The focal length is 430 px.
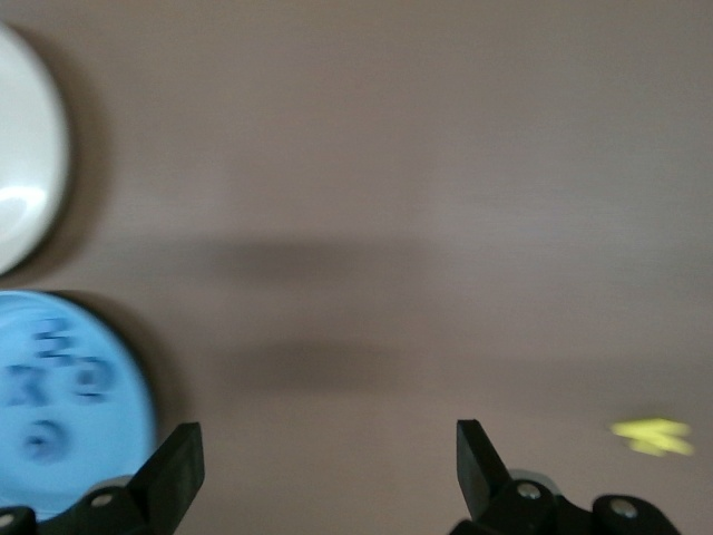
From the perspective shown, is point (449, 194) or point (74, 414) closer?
point (449, 194)

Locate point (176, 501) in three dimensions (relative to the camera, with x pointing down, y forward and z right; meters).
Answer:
(0.068, 0.126, -0.054)

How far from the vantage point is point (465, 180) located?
283mm

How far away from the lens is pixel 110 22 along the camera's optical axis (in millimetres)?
307

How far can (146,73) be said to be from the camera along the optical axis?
1.005 ft

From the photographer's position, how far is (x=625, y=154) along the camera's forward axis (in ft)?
0.883

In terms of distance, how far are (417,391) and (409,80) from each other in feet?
0.685

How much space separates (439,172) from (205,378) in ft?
0.727

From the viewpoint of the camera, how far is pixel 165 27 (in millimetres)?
303

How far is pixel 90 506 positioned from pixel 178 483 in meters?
0.031

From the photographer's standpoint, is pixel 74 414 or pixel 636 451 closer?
pixel 636 451

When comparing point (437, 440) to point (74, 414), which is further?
point (74, 414)

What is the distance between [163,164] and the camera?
0.309 m

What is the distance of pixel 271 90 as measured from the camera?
0.296 metres

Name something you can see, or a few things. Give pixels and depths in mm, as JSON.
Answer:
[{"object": "yellow letter", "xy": [652, 437], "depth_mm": 276}]

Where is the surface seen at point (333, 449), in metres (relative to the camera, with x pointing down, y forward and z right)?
(0.128, 0.306, -0.018)

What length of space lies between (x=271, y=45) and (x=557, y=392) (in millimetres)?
304

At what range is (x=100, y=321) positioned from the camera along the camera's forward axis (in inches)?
12.69
